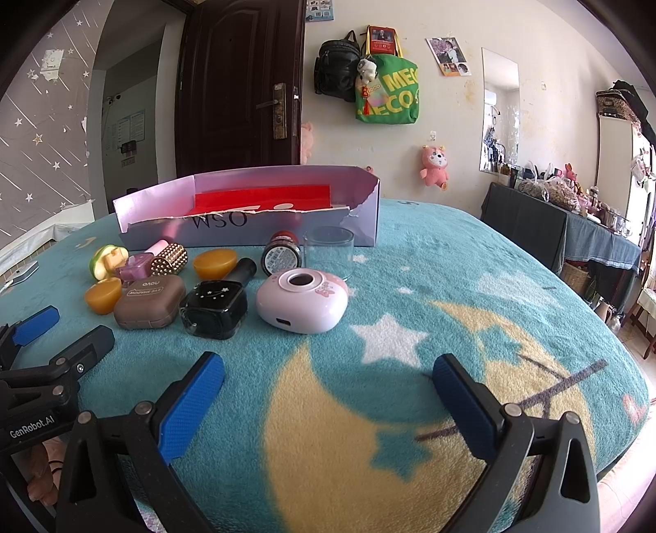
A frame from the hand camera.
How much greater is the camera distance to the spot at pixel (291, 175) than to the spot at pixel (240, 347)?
29 centimetres
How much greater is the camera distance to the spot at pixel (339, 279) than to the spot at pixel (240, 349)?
2 centimetres
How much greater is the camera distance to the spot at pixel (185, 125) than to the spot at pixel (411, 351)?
91 centimetres
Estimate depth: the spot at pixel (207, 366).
9 centimetres
